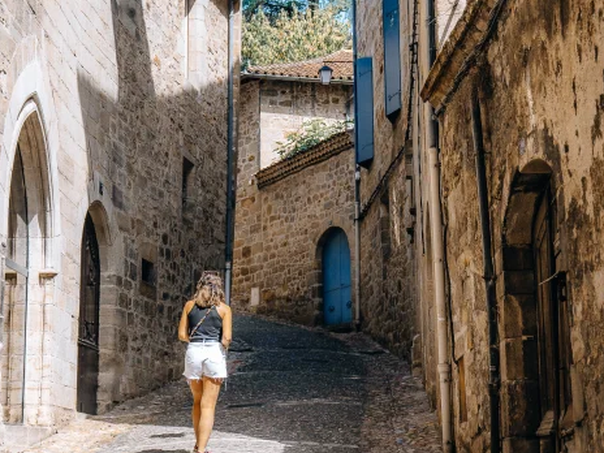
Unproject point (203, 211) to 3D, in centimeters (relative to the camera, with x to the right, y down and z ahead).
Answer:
(-130, -20, 1578)

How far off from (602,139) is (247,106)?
20.3 m

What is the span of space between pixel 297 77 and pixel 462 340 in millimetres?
16832

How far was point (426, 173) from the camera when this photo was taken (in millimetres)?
9802

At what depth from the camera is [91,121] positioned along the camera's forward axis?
11595 millimetres

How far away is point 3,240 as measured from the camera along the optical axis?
892cm

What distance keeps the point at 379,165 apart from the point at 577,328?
39.1 feet

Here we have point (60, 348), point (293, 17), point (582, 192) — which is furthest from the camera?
point (293, 17)

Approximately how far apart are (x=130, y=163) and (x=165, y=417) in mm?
3119

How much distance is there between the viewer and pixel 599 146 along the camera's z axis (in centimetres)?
488

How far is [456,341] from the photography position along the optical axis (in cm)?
837

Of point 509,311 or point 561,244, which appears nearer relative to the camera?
point 561,244

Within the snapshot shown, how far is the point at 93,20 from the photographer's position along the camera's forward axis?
11.8 metres

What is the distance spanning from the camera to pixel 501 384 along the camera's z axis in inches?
268

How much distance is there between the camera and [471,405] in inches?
302

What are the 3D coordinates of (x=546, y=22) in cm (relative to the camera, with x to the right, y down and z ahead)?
(117, -98, 570)

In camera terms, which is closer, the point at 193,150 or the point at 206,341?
the point at 206,341

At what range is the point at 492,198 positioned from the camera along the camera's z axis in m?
7.03

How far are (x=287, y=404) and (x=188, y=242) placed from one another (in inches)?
168

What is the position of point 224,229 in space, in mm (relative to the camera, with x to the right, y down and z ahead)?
(-1091, 46, 16796)

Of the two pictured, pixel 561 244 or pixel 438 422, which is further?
pixel 438 422

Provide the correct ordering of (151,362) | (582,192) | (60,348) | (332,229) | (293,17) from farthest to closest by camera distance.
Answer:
(293,17), (332,229), (151,362), (60,348), (582,192)

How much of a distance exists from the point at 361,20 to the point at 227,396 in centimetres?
900
